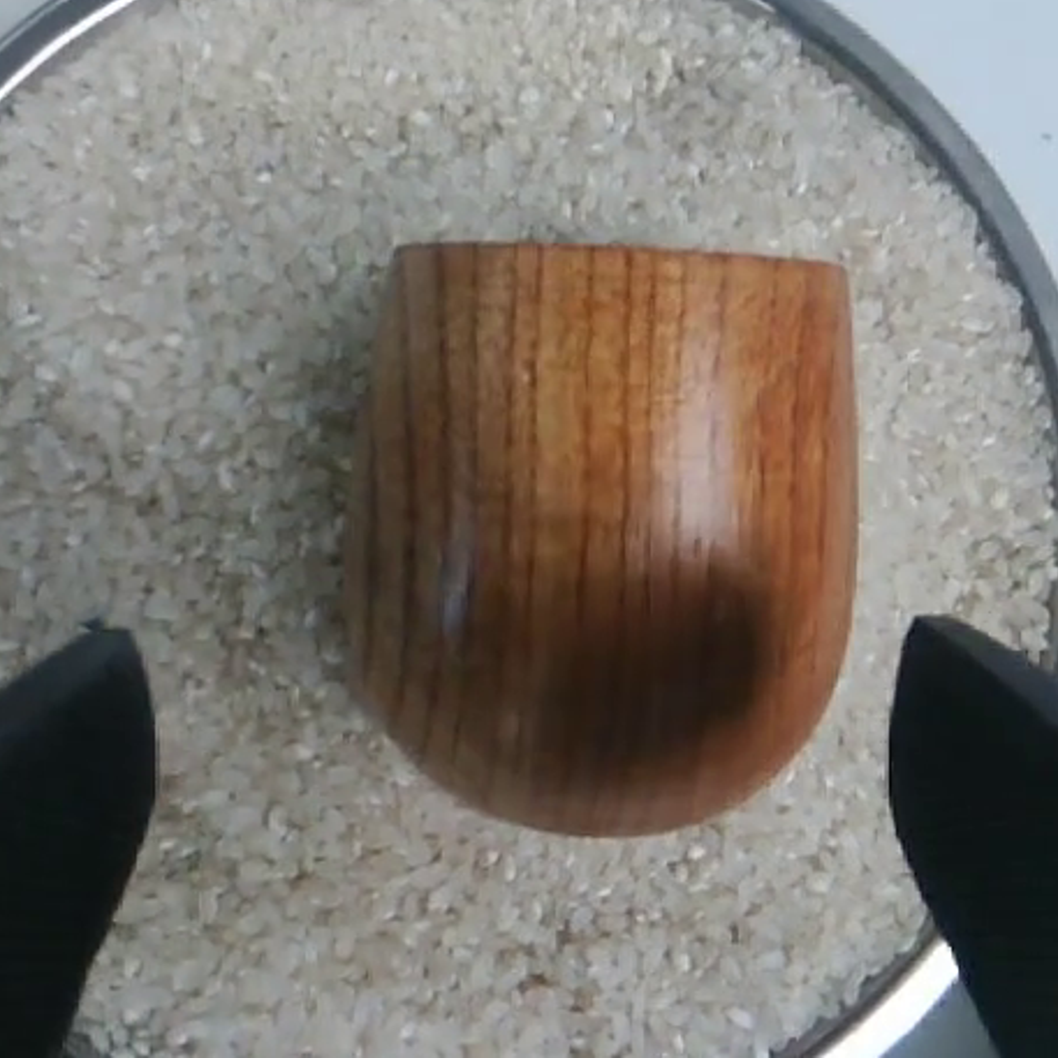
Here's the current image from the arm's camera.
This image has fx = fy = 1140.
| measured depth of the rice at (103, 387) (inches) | 7.7 |
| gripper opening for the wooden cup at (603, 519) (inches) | 2.8 |
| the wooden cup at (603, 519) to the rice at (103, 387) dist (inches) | 3.9 |
